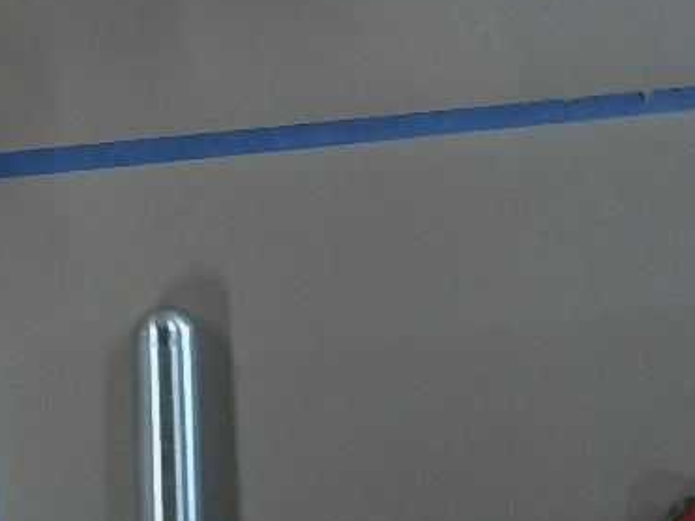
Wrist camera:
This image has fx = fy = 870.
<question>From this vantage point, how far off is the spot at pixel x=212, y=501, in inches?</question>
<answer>12.9 in</answer>
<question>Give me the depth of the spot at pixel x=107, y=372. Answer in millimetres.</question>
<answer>324 mm</answer>
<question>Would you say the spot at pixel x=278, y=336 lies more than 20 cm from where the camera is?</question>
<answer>Yes</answer>
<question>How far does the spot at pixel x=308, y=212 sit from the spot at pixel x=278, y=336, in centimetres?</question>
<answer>4.8 cm</answer>
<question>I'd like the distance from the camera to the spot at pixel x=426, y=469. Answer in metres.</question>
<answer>0.337 m</answer>
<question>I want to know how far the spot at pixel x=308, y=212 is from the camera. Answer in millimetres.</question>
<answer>332 mm</answer>
